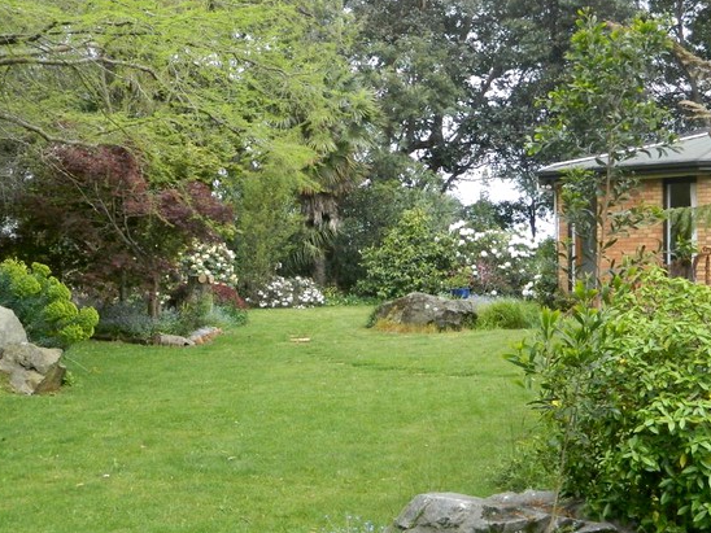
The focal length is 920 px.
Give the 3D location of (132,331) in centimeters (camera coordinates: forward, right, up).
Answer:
(1507, -366, -107)

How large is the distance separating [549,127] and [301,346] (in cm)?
947

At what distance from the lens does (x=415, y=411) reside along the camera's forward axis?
30.3ft

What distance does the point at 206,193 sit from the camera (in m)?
15.4

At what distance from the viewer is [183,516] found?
573cm

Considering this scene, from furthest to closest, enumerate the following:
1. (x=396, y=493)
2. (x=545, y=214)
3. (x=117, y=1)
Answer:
(x=545, y=214) → (x=117, y=1) → (x=396, y=493)

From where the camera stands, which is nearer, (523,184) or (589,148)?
(589,148)

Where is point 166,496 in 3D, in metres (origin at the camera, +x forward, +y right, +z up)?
(6.22, -1.29, -1.56)

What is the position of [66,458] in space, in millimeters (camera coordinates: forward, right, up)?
(7309, -2311, -1537)

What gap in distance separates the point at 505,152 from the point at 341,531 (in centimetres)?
3237

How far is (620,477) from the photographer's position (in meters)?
4.40

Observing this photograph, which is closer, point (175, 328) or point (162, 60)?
point (162, 60)

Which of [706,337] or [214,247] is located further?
[214,247]

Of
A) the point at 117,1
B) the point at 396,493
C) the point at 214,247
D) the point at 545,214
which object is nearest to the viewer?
the point at 396,493

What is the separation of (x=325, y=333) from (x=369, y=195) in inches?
482

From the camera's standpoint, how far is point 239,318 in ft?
63.7

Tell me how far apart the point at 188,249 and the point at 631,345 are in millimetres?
13070

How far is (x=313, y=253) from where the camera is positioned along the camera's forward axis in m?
27.1

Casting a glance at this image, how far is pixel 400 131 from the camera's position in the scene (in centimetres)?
3320

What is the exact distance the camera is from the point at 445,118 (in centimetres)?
3612

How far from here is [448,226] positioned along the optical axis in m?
27.4

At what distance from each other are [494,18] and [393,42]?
4.57 m

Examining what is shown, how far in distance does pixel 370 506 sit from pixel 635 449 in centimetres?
221
